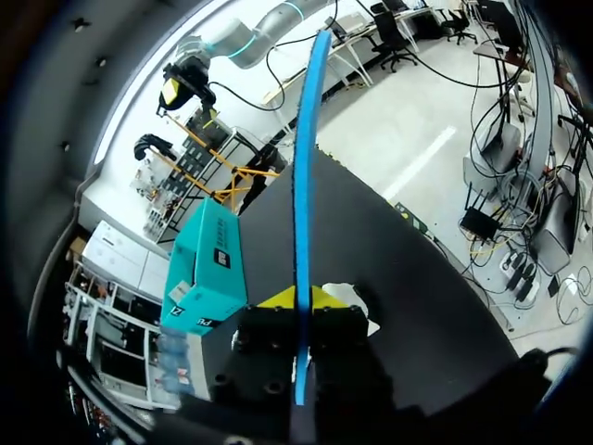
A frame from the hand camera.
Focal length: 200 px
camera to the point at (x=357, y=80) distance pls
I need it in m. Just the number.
2.59
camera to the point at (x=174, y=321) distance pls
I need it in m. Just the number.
0.42
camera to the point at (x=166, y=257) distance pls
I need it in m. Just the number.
2.73
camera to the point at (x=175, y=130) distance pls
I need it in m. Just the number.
2.27
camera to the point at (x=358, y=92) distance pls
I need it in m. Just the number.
2.35
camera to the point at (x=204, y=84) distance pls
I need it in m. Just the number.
0.29
